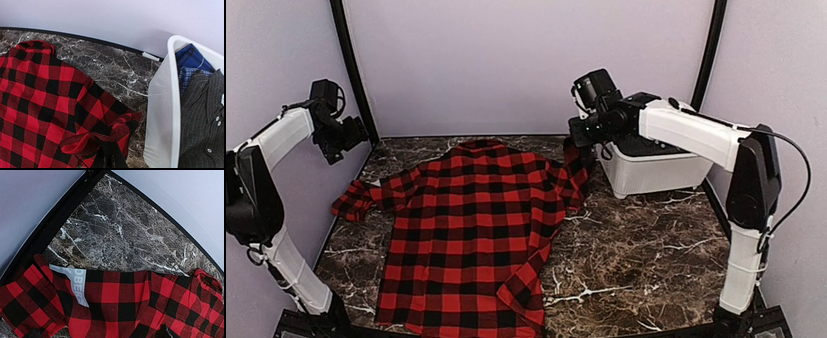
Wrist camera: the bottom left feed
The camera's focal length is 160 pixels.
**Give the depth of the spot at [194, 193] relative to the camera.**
Around 31.1 centimetres.

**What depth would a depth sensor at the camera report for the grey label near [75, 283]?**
Around 26.9 centimetres.

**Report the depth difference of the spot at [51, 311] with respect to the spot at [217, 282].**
Around -15.9 centimetres.

